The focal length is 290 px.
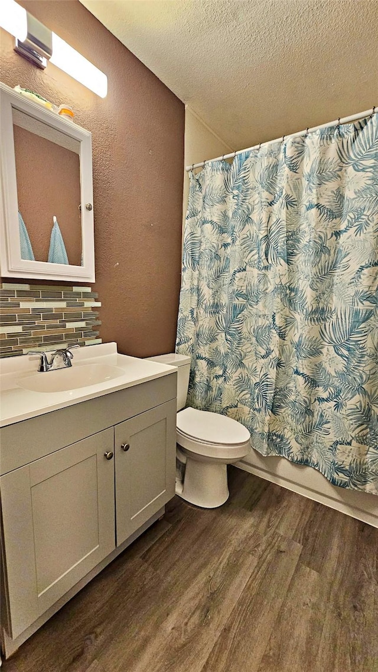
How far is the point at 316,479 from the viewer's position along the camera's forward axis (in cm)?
172

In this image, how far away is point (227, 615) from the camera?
3.61 ft

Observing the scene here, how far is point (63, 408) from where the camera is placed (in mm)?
949

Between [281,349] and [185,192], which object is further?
[185,192]

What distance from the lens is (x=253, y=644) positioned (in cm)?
101

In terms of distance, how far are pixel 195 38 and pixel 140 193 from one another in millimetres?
746

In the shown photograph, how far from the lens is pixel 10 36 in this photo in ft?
3.60

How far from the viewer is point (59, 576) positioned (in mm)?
996

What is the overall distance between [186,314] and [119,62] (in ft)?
4.63

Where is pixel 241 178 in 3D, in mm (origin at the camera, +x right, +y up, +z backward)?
(323, 961, -1798)

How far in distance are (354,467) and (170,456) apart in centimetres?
96

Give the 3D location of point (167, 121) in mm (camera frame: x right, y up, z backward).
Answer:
(-134, 1336, -1832)

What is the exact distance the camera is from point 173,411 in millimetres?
1444

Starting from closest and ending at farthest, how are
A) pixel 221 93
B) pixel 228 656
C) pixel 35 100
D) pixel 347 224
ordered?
pixel 228 656 < pixel 35 100 < pixel 347 224 < pixel 221 93

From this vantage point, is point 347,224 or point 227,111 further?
point 227,111

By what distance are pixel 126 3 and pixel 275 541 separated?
2.59 metres

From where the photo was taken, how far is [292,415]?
1721mm

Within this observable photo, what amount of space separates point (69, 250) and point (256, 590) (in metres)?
1.67

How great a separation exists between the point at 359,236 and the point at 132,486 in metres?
1.57

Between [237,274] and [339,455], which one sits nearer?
[339,455]

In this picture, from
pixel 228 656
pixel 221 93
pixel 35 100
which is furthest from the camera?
pixel 221 93

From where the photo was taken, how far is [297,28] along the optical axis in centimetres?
133

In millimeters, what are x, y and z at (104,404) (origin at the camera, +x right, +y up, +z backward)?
(-311, -252, -1088)
